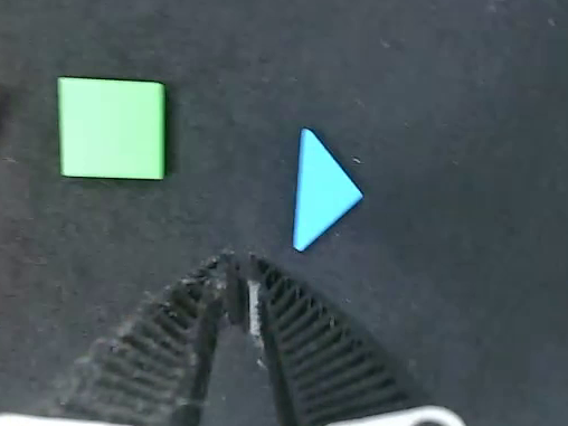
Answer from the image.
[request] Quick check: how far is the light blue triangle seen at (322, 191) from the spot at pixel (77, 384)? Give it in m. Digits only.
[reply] 0.133
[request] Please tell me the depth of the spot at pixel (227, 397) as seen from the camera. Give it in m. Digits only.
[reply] 0.223
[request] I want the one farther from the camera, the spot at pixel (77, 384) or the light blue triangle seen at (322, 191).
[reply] light blue triangle seen at (322, 191)
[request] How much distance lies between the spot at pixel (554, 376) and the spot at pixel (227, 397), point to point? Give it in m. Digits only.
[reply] 0.156
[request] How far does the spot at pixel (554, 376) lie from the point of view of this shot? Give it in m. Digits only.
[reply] 0.249
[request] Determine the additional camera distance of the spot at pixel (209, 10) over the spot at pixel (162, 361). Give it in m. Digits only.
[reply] 0.100
